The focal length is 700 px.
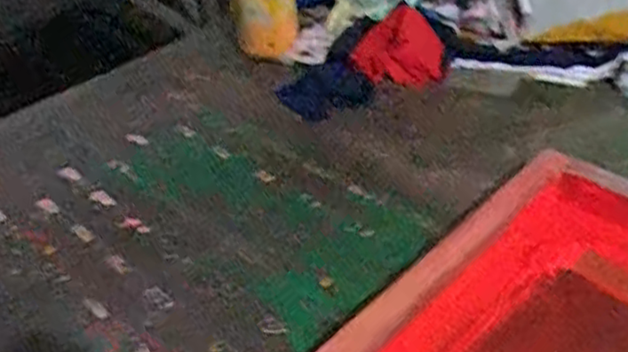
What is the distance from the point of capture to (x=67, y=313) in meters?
0.62

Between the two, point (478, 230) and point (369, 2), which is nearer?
point (478, 230)

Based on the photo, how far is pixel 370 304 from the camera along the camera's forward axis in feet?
1.99

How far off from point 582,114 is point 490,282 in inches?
14.09

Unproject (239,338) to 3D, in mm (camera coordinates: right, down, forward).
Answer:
(-70, 151, 650)

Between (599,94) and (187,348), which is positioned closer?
(187,348)

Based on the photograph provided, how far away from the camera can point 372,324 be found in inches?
23.48

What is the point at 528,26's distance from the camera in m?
1.02

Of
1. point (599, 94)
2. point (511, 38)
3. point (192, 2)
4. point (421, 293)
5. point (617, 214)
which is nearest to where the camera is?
point (421, 293)

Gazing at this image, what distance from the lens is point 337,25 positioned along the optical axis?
45.02 inches

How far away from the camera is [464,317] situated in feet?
2.04

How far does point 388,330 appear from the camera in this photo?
598 millimetres

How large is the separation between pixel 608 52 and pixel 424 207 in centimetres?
39.6

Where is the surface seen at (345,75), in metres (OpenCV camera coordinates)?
(0.045, -0.145, 1.017)

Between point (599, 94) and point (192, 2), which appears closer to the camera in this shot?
point (599, 94)

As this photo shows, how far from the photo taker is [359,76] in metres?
1.01

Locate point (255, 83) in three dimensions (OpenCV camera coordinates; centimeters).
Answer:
(-9.3, -14.7, 111.5)

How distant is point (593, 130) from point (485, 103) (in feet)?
0.46

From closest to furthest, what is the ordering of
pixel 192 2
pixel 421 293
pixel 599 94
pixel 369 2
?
pixel 421 293 < pixel 599 94 < pixel 369 2 < pixel 192 2

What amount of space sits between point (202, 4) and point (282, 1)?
1.03m

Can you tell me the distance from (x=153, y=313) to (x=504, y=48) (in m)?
0.64

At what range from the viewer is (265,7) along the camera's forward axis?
1057 millimetres

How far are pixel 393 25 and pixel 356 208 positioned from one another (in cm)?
40.6
